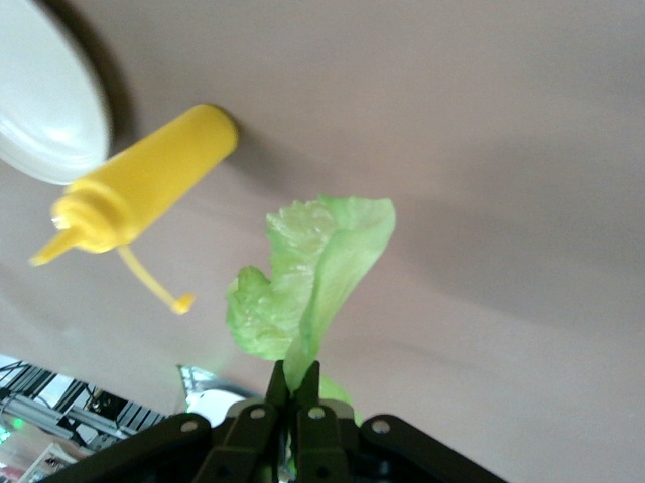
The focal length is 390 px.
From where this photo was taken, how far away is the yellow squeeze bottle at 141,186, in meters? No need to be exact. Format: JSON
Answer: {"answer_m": 0.24}
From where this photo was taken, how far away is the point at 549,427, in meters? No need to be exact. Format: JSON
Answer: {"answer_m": 0.44}
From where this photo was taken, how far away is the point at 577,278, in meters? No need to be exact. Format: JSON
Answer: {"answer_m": 0.31}
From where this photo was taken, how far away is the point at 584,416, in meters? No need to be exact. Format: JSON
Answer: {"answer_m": 0.41}
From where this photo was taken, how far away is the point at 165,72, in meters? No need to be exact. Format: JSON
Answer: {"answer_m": 0.32}
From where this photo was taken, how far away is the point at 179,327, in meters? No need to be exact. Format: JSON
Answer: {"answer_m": 0.57}
